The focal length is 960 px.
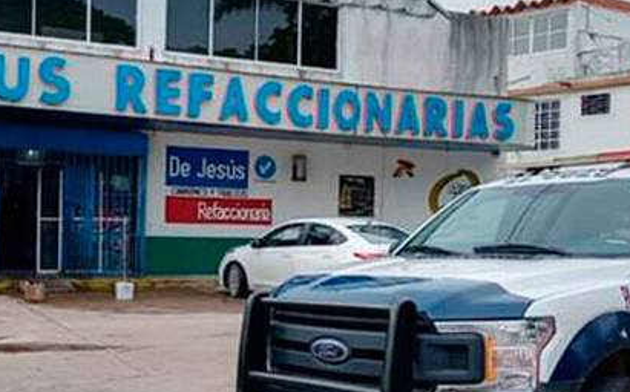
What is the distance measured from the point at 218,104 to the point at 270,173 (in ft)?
9.19

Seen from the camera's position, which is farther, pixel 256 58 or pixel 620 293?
pixel 256 58

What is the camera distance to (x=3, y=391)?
7.87 meters

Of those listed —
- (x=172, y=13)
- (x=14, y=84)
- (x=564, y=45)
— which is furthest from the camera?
(x=564, y=45)

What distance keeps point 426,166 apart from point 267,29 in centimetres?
468

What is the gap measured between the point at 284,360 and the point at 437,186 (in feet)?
55.8

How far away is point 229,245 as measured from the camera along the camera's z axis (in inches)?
755

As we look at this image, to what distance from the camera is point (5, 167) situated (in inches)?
677

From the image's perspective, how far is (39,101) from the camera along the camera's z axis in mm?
15570

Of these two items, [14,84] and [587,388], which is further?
[14,84]

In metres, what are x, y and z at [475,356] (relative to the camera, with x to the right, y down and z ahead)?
(0.72, 0.72, 4.31)

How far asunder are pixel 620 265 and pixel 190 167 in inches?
564

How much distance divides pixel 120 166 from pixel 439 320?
1441 centimetres

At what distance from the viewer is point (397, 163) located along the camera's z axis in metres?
21.1

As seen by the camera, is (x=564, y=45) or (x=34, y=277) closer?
(x=34, y=277)

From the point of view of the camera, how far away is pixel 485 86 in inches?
882

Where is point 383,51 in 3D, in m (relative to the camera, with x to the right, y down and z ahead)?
(1.51, -3.18, 21.30)

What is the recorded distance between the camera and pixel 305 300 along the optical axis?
4.85m

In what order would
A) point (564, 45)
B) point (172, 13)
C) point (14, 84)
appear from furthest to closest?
point (564, 45), point (172, 13), point (14, 84)

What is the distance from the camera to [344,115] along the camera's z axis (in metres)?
18.4

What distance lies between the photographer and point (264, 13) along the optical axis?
20.2 metres

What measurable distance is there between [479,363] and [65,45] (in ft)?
48.7

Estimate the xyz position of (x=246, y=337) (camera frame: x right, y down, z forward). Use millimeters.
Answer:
(-361, 741, 4979)
